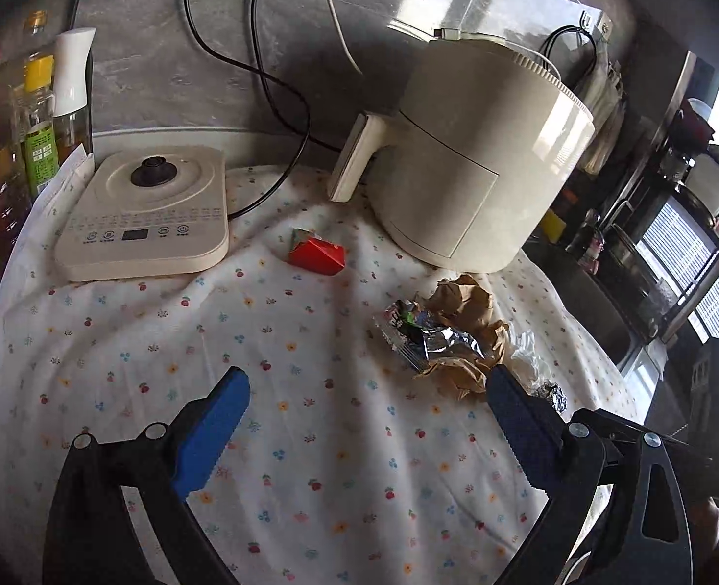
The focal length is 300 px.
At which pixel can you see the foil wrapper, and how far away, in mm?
(425, 341), 217 mm

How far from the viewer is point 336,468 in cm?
16.4

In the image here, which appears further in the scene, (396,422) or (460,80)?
(460,80)

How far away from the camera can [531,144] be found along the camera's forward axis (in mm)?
226

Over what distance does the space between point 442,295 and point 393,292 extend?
60 millimetres

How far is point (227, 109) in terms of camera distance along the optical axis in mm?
319

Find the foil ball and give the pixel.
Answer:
(552, 394)

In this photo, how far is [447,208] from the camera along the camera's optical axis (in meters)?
0.283

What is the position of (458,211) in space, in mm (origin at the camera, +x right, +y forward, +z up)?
(98, 282, 81)

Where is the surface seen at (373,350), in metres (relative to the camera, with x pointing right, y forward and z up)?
(0.011, 0.231, -0.045)

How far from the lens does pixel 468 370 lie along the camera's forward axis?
20.4 centimetres

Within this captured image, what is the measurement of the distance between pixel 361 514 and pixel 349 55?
18.27 inches

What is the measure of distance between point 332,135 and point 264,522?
46.6 cm

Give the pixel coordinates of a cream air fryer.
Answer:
(469,166)

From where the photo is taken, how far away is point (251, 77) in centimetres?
29.9

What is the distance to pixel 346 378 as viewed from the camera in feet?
0.686

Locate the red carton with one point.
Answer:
[317,254]

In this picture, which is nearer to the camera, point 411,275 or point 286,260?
point 286,260

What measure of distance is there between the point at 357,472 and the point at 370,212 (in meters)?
0.298

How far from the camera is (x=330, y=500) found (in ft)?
0.486

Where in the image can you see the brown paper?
(464, 296)

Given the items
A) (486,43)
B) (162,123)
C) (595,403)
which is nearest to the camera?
(486,43)
